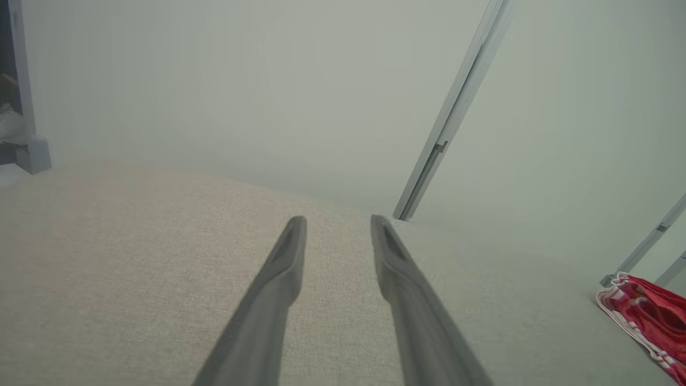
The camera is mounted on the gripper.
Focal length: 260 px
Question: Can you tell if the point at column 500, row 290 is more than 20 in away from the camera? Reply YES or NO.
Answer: NO

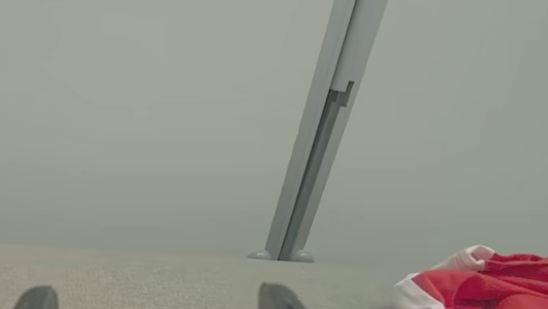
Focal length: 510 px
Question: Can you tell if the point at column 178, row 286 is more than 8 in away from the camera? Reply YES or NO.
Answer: YES

